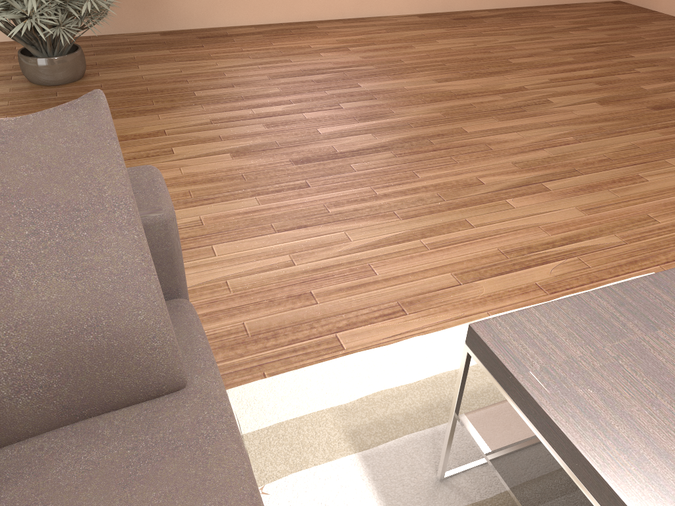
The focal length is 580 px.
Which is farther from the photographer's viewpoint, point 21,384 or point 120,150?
point 120,150

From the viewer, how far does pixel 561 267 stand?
2422mm

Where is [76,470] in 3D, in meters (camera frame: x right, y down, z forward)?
(-0.42, 0.35, 0.93)

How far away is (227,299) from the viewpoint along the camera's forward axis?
2185 millimetres

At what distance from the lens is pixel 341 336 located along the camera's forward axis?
204 cm

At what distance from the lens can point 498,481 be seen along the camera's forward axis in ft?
5.19

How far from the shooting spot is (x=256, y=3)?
5418mm

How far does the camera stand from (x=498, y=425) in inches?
55.3

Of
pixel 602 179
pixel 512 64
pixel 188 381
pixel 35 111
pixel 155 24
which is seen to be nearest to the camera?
pixel 188 381

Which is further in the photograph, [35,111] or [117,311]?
[35,111]

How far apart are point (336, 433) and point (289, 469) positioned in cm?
18

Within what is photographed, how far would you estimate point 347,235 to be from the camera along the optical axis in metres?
2.57

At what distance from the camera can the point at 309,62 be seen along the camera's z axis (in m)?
4.60

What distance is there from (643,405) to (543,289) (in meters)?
1.23

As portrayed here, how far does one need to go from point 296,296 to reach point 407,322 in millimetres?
429

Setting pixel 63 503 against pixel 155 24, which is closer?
pixel 63 503

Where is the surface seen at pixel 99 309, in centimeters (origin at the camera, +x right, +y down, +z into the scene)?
(-39, 9, 97)

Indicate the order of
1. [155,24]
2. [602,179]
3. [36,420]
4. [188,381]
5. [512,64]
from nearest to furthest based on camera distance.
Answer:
1. [36,420]
2. [188,381]
3. [602,179]
4. [512,64]
5. [155,24]

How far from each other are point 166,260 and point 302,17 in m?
4.92

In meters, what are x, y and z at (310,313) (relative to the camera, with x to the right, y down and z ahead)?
(-0.10, 0.22, 2.13)

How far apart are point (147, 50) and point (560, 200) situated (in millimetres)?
3510

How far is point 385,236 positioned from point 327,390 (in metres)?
0.93

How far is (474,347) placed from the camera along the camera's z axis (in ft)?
4.15
